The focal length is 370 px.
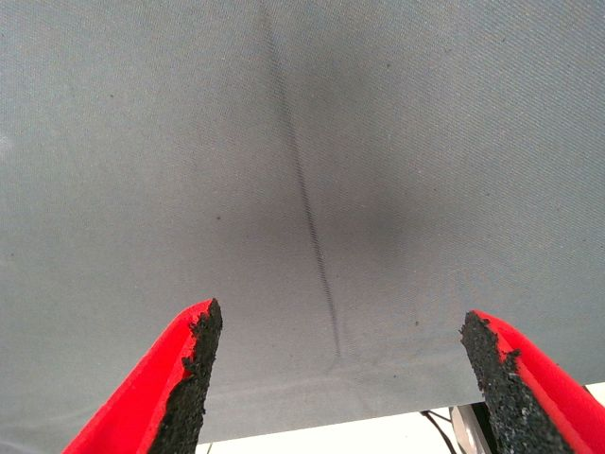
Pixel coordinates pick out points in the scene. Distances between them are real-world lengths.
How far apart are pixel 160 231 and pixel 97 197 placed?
0.032 meters

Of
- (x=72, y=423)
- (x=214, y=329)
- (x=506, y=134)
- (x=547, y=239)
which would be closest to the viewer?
(x=214, y=329)

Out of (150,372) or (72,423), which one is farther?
(72,423)

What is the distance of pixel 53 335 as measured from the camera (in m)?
0.213

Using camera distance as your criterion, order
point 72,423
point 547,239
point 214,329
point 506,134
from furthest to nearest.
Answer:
point 72,423 → point 547,239 → point 506,134 → point 214,329

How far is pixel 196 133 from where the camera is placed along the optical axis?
0.532 ft

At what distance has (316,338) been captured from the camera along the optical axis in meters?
0.222

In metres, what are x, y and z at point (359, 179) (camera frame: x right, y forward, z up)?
(0.024, 0.175, 0.024)

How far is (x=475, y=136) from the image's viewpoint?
0.168m

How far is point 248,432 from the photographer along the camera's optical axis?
0.861 ft

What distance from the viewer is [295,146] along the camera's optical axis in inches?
6.56

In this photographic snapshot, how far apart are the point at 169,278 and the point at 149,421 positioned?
14.5 centimetres

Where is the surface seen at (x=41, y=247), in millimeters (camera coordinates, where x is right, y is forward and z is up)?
(-137, 186, -8)

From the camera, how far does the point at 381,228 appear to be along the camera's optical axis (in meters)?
0.188

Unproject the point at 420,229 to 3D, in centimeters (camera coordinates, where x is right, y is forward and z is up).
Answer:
(5.7, 19.0, 0.1)

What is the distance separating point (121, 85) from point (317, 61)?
0.269 ft

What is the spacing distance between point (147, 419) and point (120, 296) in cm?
16.0

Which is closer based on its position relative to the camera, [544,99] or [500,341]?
[500,341]

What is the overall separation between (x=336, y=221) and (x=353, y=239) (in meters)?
0.014

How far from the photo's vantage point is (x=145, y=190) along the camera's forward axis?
0.569ft

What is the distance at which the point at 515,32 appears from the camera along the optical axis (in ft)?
0.487

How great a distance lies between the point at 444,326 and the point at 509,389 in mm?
155

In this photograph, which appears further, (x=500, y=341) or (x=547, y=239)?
(x=547, y=239)
